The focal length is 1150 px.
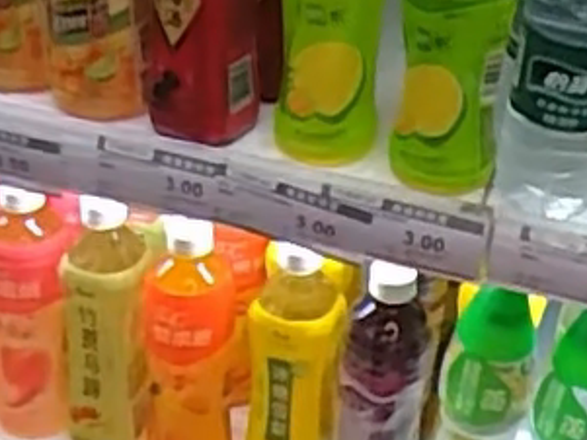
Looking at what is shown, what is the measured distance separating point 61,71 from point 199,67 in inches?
4.03

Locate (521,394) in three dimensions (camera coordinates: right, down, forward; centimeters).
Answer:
(15.7, 12.0, 79.2)

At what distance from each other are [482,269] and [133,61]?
25.5 cm

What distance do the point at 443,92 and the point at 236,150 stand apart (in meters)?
0.145

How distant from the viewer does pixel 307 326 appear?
2.640 ft

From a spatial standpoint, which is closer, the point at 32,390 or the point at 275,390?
the point at 275,390

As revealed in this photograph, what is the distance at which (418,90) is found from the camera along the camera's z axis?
668 millimetres

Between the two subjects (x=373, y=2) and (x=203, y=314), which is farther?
(x=203, y=314)

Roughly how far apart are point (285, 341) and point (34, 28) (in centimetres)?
27.1

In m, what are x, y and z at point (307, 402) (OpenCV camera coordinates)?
(0.010, 0.131, 0.846)

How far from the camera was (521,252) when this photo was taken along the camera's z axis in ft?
2.221

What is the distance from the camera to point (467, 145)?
0.680 m

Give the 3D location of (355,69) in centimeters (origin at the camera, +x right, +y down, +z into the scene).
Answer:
(3.7, -9.0, 68.3)

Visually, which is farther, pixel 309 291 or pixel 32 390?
pixel 32 390

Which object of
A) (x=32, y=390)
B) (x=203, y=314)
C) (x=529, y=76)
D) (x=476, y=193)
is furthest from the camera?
(x=32, y=390)

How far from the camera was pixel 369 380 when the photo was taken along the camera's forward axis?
2.610 feet

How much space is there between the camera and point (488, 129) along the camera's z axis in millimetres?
693

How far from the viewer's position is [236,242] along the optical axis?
904 millimetres

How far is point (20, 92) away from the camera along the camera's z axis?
0.768 meters

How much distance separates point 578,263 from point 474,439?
0.197m

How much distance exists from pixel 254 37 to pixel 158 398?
281 millimetres

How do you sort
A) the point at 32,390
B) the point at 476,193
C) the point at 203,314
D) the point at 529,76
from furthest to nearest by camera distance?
the point at 32,390 > the point at 203,314 > the point at 476,193 > the point at 529,76

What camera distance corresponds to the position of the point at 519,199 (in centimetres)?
69.6
